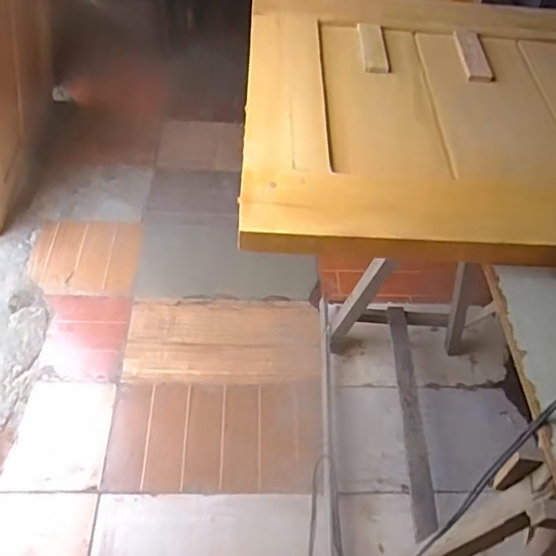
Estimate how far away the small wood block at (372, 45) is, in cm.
100.6
